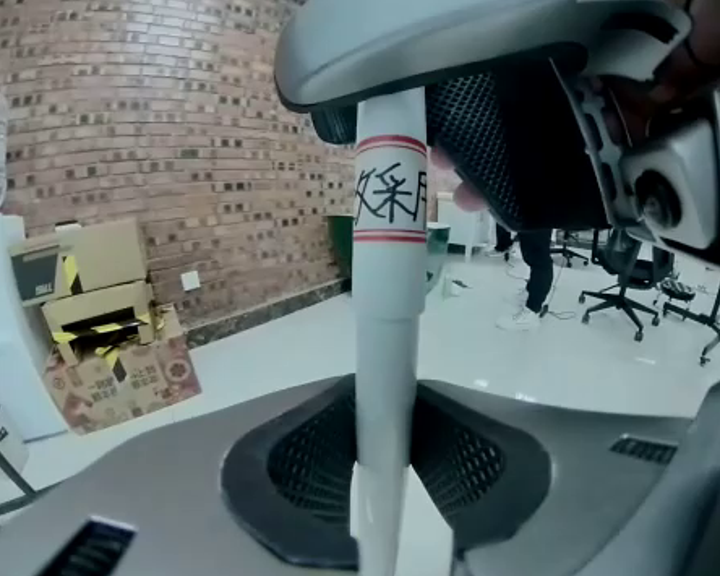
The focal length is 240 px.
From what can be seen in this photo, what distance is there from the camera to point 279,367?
1.168 meters

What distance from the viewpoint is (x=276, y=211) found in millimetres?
1428

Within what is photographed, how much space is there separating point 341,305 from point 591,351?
1608 mm

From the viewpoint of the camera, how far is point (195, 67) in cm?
80.8

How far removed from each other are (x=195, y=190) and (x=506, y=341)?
186.0 centimetres

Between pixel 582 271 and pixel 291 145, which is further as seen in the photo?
pixel 582 271

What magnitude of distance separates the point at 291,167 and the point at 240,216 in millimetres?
445

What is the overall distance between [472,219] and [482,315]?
161.4 centimetres

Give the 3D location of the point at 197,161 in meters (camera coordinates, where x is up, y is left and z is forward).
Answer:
(0.609, 0.846, 1.019)

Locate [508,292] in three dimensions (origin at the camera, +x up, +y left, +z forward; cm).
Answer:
(-7.3, -123.8, 185.7)

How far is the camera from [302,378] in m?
1.102

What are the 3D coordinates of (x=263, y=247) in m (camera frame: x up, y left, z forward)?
(0.236, 0.592, 1.436)

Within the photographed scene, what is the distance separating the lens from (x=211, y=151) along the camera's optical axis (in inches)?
41.39

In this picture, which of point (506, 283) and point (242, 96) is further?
point (506, 283)

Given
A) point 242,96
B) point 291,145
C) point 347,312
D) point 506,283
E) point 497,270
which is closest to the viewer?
point 242,96

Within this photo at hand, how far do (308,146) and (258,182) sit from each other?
1.427ft

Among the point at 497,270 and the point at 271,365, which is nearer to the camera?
the point at 271,365

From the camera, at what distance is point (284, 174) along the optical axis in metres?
1.385

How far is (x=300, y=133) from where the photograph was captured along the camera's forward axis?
1363mm

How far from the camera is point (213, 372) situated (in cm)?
110.6

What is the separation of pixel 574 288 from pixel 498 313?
108.0cm

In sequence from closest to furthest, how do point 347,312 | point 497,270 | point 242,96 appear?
1. point 242,96
2. point 347,312
3. point 497,270

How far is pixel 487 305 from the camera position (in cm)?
168.5
